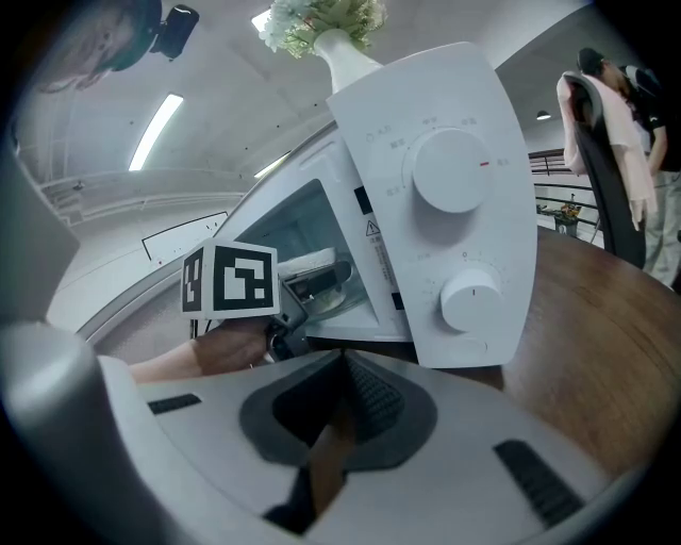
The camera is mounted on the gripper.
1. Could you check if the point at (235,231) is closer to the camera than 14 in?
yes
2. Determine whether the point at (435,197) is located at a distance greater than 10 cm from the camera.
no
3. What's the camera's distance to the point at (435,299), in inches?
around 4.1 in
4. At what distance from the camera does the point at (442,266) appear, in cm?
around 9.2 cm
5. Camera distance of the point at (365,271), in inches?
around 6.3 in
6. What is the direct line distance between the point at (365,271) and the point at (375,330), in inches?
around 3.4 in
